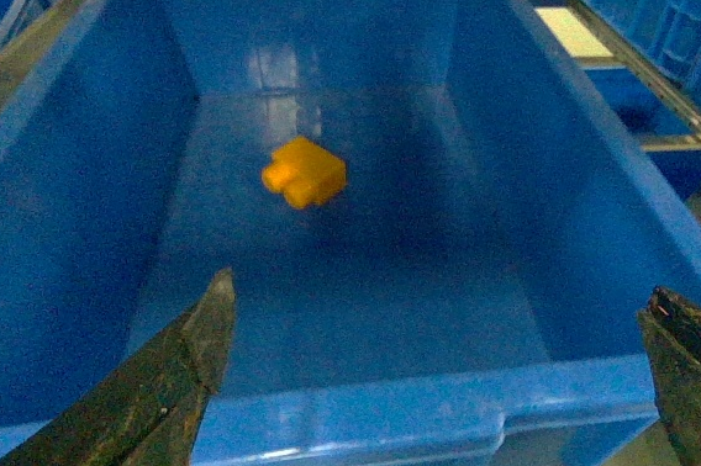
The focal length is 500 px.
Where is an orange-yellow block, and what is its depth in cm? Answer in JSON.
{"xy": [304, 171], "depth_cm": 45.4}
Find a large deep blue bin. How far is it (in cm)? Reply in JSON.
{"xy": [356, 417], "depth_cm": 16.0}
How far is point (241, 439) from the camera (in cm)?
15.4
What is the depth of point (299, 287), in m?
0.401
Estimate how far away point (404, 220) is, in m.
0.453
